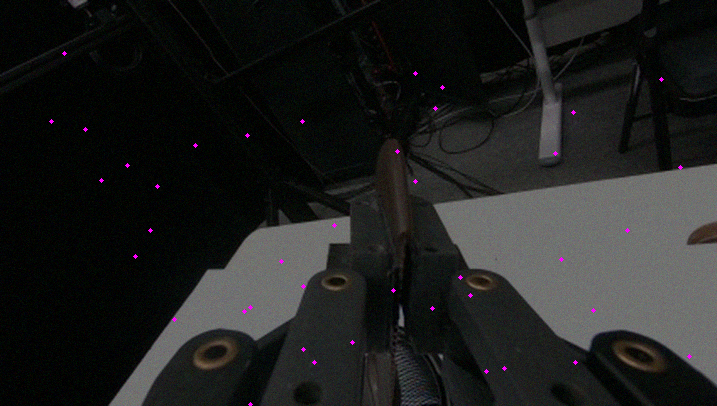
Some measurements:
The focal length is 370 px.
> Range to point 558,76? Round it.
1.6 m
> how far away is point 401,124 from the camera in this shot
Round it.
1.8 m
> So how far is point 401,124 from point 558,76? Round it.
0.7 m
